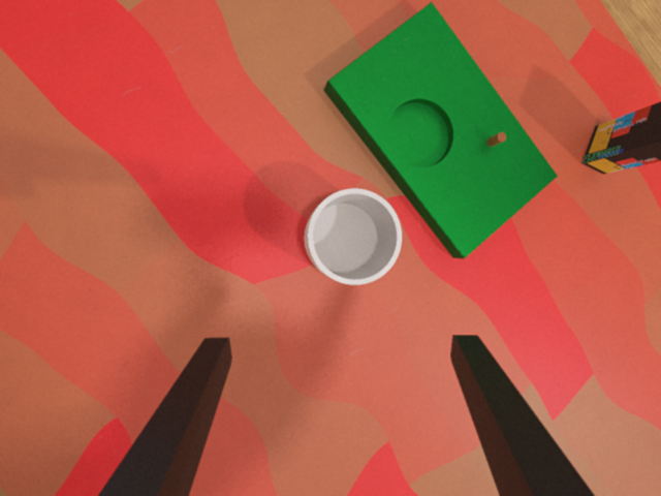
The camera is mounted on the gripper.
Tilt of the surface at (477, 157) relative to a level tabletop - 0°
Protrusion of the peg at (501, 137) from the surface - 1.2 centimetres
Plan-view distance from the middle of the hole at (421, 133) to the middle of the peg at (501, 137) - 4.5 centimetres
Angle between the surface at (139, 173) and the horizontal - 0°
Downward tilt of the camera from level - 81°
